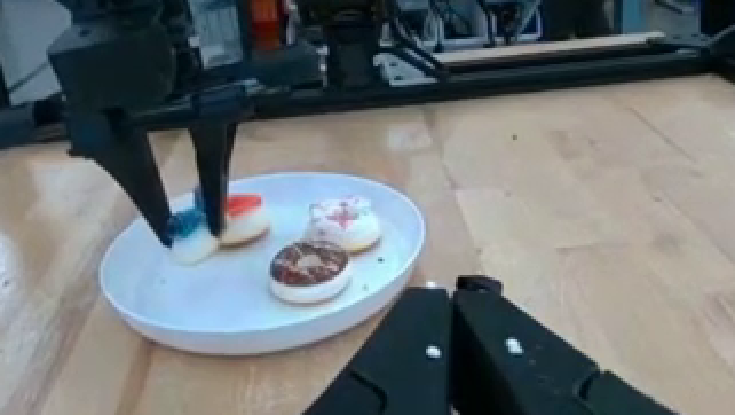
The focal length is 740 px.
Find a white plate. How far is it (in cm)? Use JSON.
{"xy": [200, 308], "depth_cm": 42.4}
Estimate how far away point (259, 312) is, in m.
0.416
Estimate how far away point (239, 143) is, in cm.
68.7
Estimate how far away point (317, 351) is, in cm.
38.5
